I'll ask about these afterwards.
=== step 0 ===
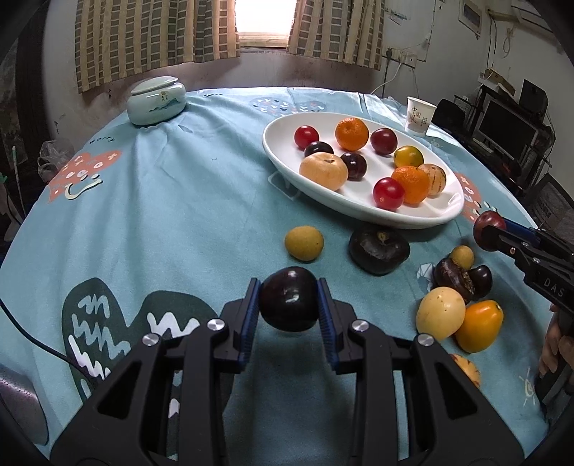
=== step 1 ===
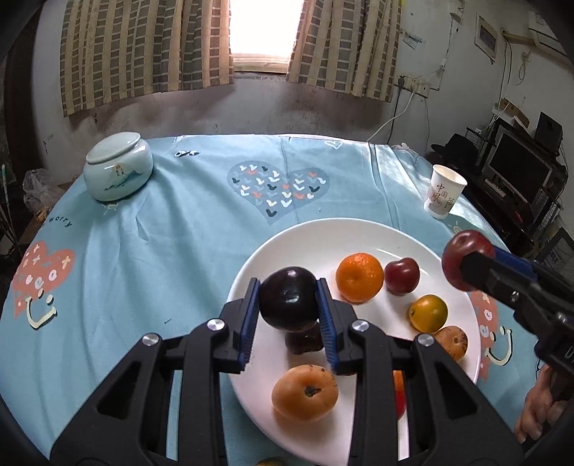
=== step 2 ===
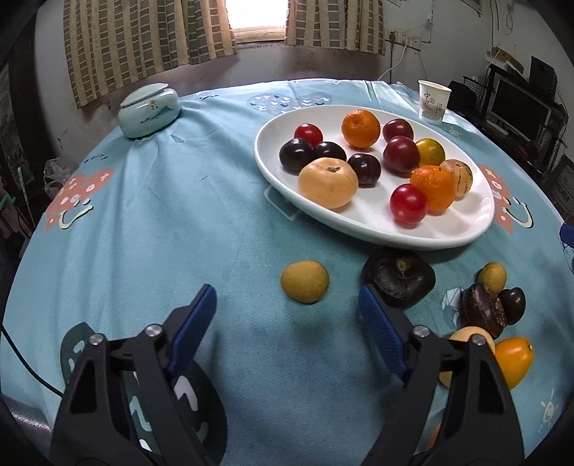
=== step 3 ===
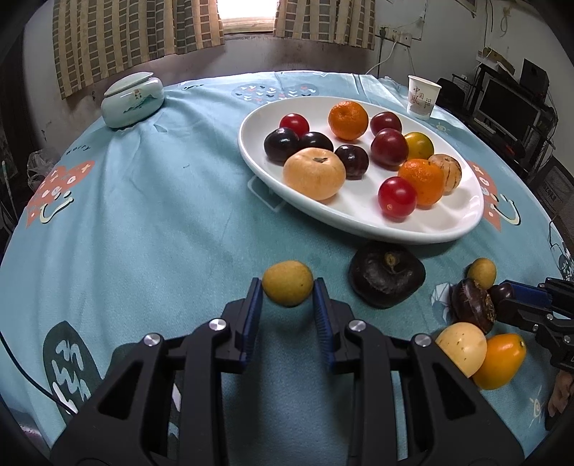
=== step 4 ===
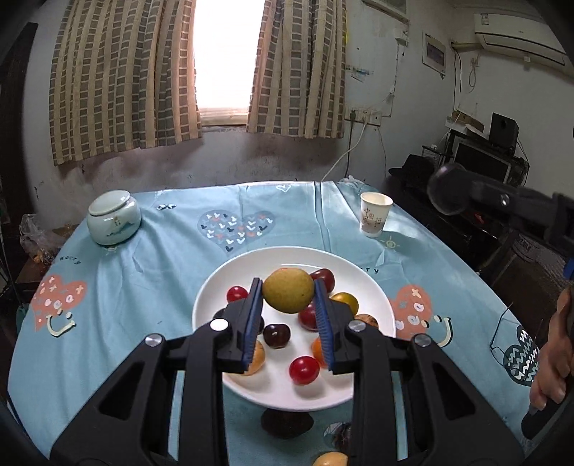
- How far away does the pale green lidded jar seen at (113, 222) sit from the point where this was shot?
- Looks like 0.343 meters.
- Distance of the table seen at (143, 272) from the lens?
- It's about 0.315 meters away.
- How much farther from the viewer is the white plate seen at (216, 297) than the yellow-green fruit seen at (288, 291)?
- The white plate seen at (216, 297) is farther by 0.169 meters.
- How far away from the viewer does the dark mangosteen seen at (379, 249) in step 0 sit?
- Maybe 0.150 meters.
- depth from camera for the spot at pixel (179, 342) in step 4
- Roughly 0.067 meters.
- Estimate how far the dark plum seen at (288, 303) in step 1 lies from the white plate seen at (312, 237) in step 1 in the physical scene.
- Around 0.140 meters, point to point.
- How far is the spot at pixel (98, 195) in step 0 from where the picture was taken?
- Looks like 0.190 meters.
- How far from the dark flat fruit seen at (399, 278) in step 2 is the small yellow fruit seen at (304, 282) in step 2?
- Close to 0.057 meters.
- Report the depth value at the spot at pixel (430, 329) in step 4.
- The spot at pixel (430, 329) in step 4 sits about 0.257 meters away.
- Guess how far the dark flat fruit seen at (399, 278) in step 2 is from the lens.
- Its depth is about 0.116 meters.
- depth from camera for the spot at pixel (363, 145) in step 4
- It's 1.164 meters away.
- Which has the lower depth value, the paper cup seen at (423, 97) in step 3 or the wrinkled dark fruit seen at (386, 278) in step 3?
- The wrinkled dark fruit is in front.
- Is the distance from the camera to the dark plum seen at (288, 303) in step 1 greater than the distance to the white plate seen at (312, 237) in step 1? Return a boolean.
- false
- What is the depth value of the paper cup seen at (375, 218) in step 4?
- I'd estimate 0.439 meters.
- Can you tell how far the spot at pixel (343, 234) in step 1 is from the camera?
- Roughly 0.249 meters from the viewpoint.
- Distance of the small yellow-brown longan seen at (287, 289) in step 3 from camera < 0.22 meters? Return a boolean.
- true
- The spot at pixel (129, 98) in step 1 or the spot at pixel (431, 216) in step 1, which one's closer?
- The spot at pixel (431, 216) in step 1.
